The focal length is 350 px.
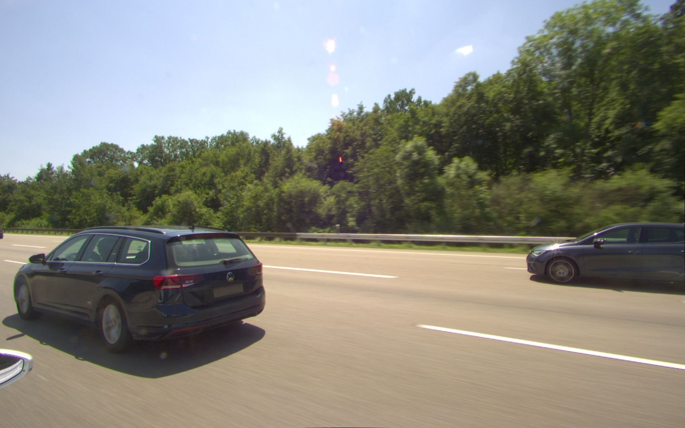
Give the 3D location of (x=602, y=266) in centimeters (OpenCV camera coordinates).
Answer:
(589, 101, 796)

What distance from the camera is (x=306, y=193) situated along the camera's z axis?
107 ft

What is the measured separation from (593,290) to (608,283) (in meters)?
0.60

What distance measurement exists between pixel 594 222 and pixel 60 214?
234ft

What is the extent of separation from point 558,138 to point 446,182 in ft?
33.6

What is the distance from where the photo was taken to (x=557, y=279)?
9168 millimetres

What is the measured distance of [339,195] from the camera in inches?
1117

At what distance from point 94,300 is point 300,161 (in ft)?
143

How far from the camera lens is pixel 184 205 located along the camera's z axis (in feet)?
133

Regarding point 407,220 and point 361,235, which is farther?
point 407,220

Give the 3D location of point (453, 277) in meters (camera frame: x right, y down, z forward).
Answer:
(3.04, 1.50, 9.65)

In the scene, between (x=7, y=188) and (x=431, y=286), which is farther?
(x=7, y=188)

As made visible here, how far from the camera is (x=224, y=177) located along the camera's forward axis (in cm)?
5652

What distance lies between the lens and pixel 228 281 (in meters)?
3.20

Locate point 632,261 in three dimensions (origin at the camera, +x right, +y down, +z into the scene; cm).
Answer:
(637, 87, 771)

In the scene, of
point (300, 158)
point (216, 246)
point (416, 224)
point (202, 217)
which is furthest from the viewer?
point (300, 158)

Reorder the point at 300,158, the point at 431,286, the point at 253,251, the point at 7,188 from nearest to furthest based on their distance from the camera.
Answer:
the point at 253,251 → the point at 431,286 → the point at 300,158 → the point at 7,188

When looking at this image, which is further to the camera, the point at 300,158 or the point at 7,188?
the point at 7,188

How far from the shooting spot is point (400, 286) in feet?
27.2

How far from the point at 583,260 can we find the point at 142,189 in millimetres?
76218

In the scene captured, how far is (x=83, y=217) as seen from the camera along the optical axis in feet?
174

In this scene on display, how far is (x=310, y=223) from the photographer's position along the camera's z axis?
30.5 meters

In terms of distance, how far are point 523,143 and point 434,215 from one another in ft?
45.0
